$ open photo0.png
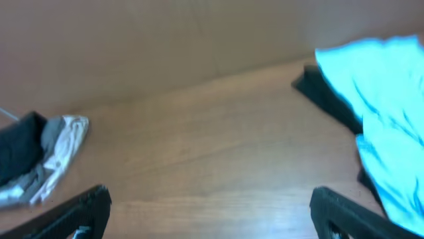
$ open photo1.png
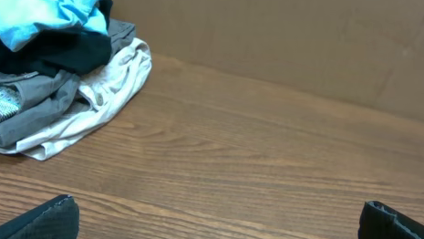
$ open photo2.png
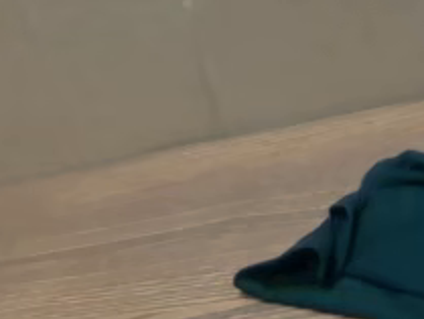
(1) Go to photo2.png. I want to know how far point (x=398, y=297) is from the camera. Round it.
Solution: About 15 inches.
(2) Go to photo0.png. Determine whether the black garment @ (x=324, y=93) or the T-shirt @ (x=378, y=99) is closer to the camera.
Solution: The T-shirt, by the look of it.
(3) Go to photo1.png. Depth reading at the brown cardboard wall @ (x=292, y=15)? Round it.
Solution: Somewhere near 22 inches.
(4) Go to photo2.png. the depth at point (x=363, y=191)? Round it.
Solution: That's 18 inches.
